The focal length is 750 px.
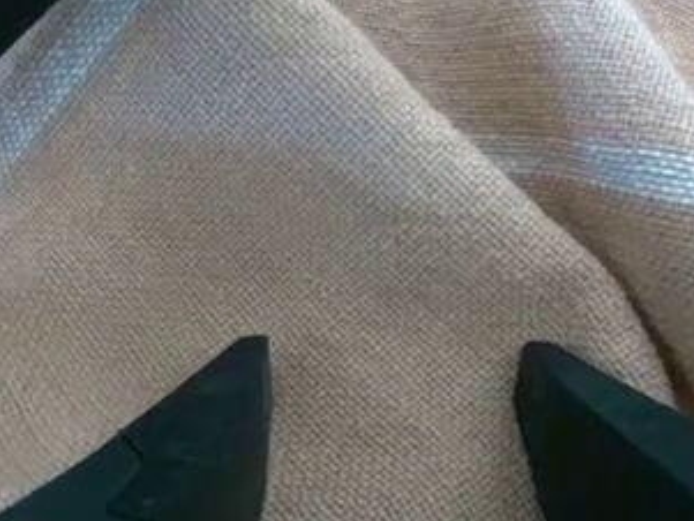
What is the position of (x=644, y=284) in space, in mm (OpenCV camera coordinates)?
(43, 3, 109)

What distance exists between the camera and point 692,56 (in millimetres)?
136

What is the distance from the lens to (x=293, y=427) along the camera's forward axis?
0.110 metres

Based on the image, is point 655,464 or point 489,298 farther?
point 489,298

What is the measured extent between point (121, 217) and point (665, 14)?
10.8 cm

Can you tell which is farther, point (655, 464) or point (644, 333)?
point (644, 333)

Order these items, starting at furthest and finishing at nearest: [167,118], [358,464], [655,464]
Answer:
[167,118] → [358,464] → [655,464]

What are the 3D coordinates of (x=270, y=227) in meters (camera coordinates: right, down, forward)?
(-0.013, -0.006, 0.126)

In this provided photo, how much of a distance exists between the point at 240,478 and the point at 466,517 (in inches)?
1.43

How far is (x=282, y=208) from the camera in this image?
0.412 ft

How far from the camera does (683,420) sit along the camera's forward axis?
0.082 meters

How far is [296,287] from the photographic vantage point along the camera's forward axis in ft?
0.400

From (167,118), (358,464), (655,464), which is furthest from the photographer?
(167,118)

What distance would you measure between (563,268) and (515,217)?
0.011m

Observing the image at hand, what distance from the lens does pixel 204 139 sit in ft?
0.430

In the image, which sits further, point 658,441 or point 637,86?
point 637,86

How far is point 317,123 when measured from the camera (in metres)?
0.126

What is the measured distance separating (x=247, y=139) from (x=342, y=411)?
50mm

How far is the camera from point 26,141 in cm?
13.7

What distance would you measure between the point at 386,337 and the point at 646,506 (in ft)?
0.165

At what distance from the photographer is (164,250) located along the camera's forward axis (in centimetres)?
12.7

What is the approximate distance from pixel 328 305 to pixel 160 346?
2.8 centimetres

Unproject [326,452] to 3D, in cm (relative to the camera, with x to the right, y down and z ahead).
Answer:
(-0.3, 2.8, 10.7)
